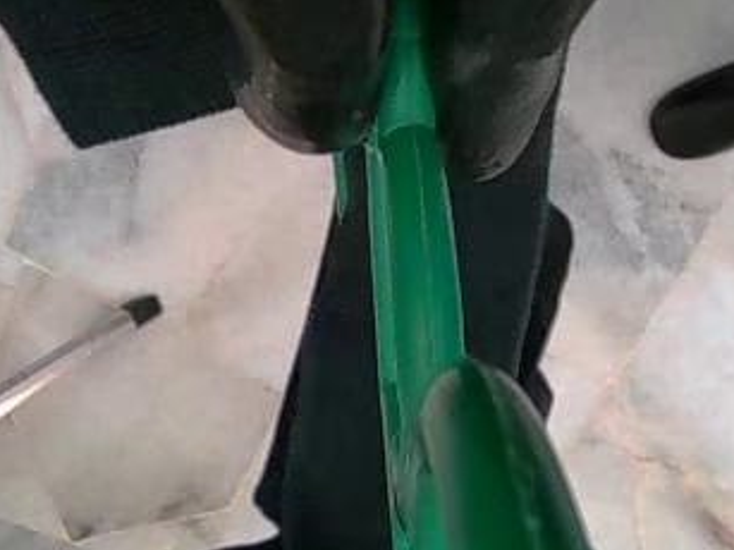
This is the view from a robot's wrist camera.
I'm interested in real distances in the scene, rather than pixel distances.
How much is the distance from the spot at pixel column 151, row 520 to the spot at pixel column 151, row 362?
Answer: About 0.203 m, straight-line.
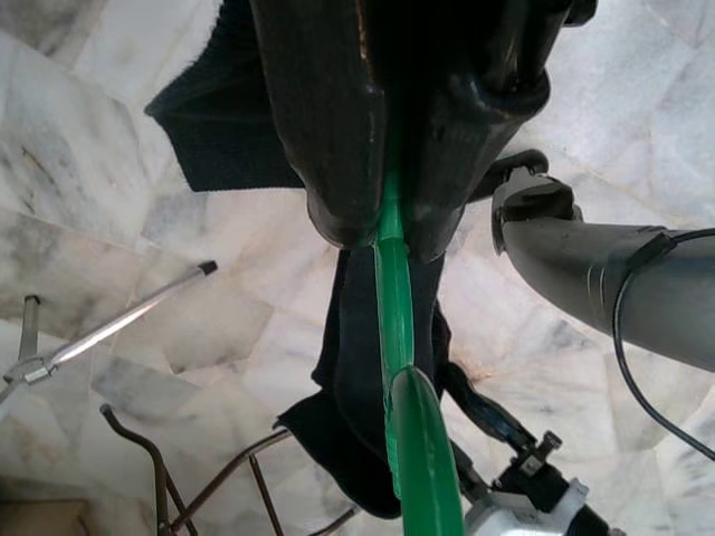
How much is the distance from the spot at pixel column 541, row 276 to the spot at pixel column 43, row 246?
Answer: About 1.049 m, straight-line.
